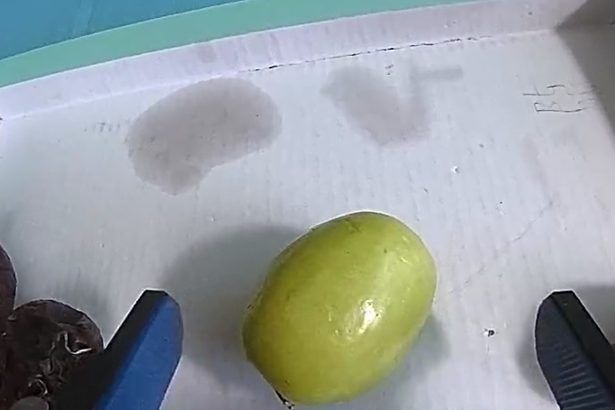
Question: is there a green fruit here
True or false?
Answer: true

